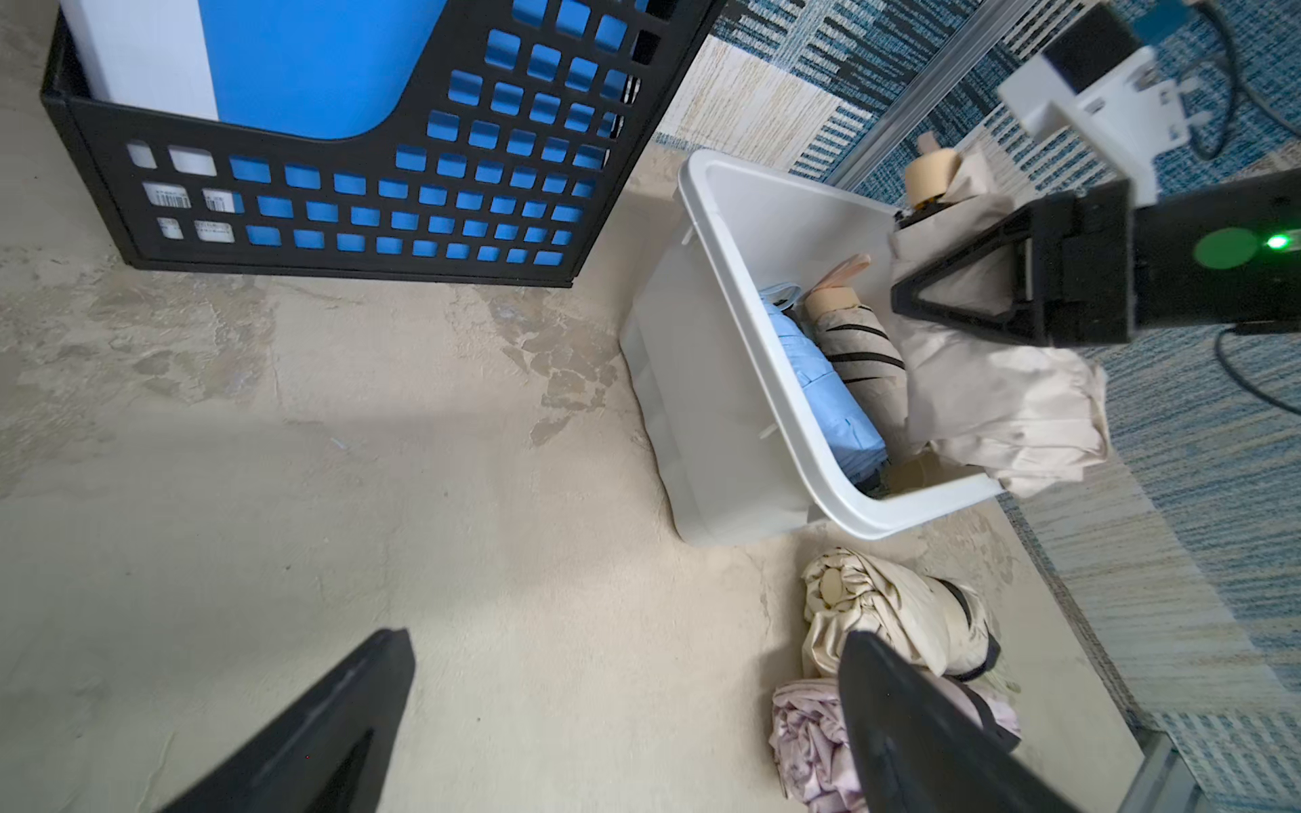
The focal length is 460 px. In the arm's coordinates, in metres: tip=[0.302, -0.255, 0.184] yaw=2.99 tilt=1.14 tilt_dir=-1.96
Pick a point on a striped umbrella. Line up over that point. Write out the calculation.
Striped umbrella: pixel (856, 351)
Spot straight below the gripper: (474, 698)
Error right in the picture ≈ 0.260 m
Error up in the picture ≈ 0.235 m
Picture right, in the arm's axes = (cos(yaw), sin(yaw)) = (cos(2.99), sin(2.99)) = (-0.989, 0.151)
Picture up, in the arm's axes = (-sin(yaw), cos(yaw)) = (-0.151, -0.989)
Move = error right · picture right + error up · picture up = 0.260 · (-0.989, 0.151) + 0.235 · (-0.151, -0.989) = (-0.293, -0.193) m
Goal = tip + move = (0.302, -0.255) + (-0.293, -0.193) = (0.009, -0.448) m
Length of the move = √((-0.293)² + (-0.193)²) = 0.351 m
Lined up to begin with (within 0.02 m)? 0.351 ≥ 0.02, so no
